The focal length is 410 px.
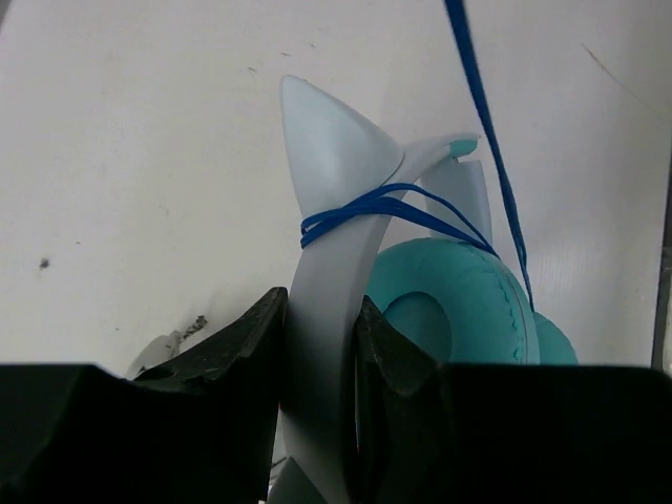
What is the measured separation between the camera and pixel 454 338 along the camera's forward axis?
14.9cm

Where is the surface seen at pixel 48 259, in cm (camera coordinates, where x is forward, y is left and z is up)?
(39.5, 27.8, -0.4)

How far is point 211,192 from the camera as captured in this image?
39.4cm

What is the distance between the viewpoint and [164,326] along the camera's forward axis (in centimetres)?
37.4

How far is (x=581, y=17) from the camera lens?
0.40 m

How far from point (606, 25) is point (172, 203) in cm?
45.1

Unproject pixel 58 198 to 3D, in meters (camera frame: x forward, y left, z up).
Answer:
(0.407, 0.277, 0.057)

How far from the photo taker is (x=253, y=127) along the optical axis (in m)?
0.40

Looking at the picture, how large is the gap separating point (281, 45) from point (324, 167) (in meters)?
0.34

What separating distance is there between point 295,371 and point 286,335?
0.038ft

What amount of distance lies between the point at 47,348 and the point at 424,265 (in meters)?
0.38

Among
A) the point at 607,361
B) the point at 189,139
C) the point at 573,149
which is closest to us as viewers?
the point at 607,361

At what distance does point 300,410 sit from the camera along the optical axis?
12.1cm

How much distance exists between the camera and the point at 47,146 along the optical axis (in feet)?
1.37

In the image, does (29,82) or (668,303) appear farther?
(29,82)

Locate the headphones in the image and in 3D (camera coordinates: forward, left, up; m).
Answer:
[452, 305], at (0.153, -0.043, -0.018)

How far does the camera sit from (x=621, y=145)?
370 millimetres

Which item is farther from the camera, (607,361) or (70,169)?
(70,169)
